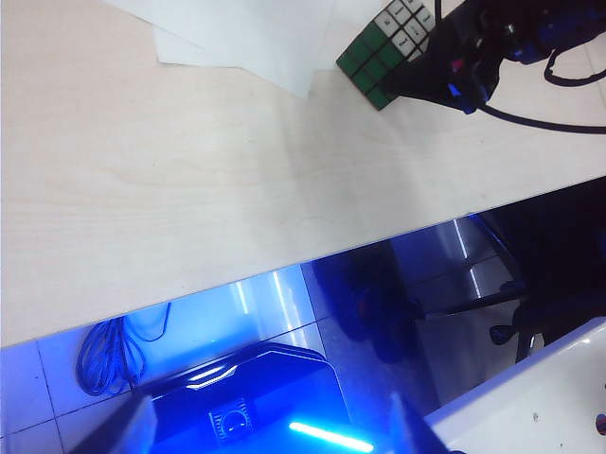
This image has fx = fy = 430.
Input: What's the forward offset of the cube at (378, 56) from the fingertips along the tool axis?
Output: 0.302 metres from the fingertips.
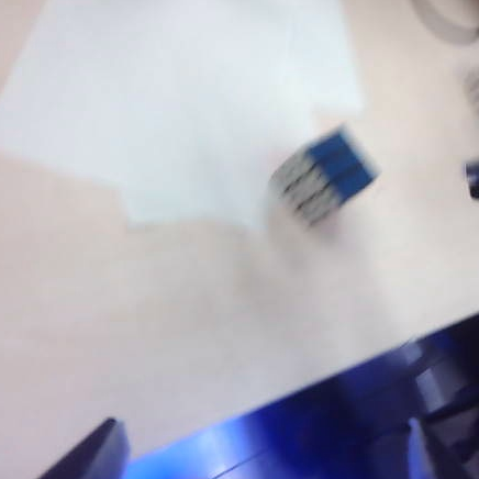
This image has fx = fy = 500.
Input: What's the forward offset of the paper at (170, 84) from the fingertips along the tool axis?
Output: 0.369 metres from the fingertips.
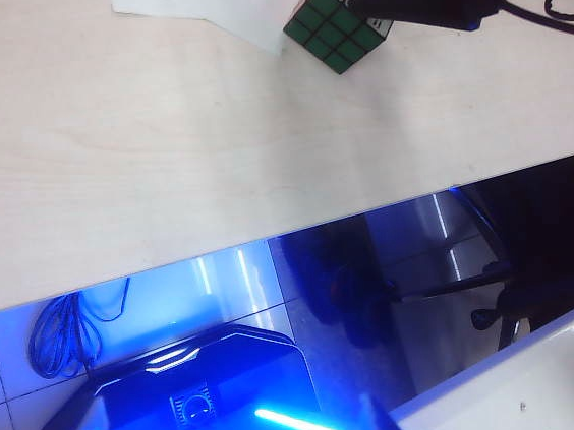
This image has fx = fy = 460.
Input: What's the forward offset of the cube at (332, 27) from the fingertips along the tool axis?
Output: 0.285 metres from the fingertips.
